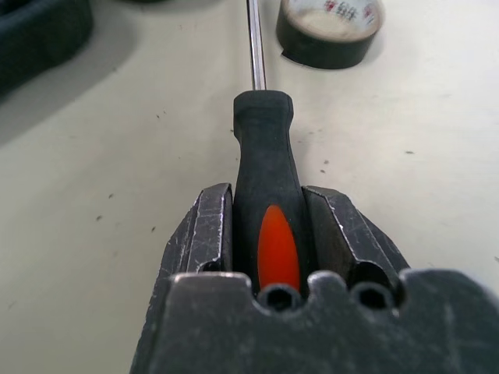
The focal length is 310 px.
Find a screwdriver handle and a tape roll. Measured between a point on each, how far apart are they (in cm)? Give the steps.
Screwdriver handle: pixel (267, 164), depth ≈ 9.4 cm
Tape roll: pixel (329, 27), depth ≈ 14.7 cm
Difference in the image plane ≈ 7.7 cm
Depth difference = 14.7 - 9.4 = 5.3 cm
Total distance = √(difference in the image plane² + depth difference²) = √(7.7² + 5.3²) = 9.3 cm
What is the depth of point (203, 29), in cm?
15.6
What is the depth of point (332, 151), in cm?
12.7
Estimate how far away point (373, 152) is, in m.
0.128
